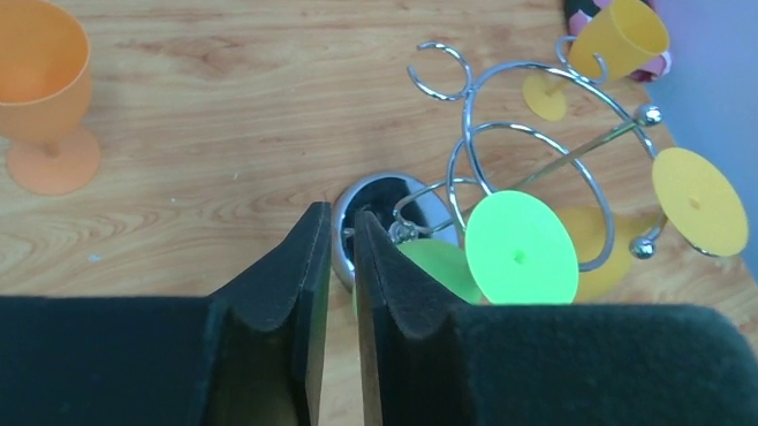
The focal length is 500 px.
- From the wrist camera view, how far is the orange cup near (9, 43) from the fingertips? In millimetres, please.
- Approx. 318 millimetres
